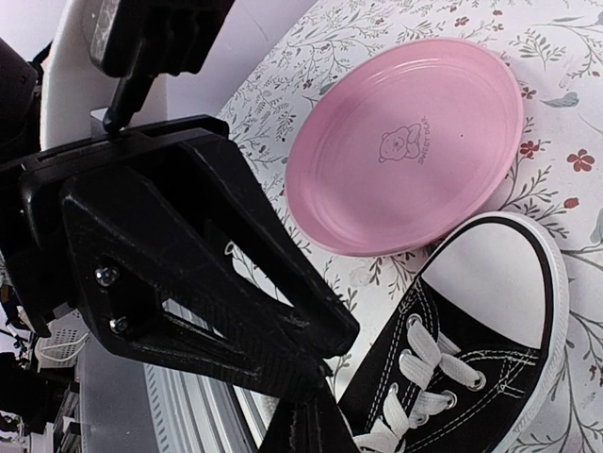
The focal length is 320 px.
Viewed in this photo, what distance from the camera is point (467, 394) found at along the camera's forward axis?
0.11m

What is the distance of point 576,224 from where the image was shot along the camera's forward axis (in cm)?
13.0

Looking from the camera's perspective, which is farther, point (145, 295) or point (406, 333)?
point (406, 333)

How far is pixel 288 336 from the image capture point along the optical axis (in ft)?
0.24

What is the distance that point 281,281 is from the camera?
8.6 cm

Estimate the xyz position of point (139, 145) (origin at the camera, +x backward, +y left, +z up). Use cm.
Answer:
(-8.7, 5.0, 2.4)

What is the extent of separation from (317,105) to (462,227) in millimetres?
198

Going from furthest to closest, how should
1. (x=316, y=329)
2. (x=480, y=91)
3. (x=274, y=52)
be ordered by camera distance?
(x=274, y=52), (x=480, y=91), (x=316, y=329)

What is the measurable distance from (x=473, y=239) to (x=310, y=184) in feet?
0.52

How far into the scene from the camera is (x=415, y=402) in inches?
4.58

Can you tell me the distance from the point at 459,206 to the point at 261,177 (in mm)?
235

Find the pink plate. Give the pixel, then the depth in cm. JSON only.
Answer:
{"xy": [405, 142], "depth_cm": 23.2}

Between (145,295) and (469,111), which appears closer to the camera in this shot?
(145,295)

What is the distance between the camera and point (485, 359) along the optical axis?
0.365 feet

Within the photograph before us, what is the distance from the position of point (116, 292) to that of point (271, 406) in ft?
0.59

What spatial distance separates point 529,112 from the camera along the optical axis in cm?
17.1

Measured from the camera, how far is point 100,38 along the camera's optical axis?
5.5 centimetres

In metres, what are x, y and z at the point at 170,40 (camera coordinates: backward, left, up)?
(-0.067, 0.033, 0.046)
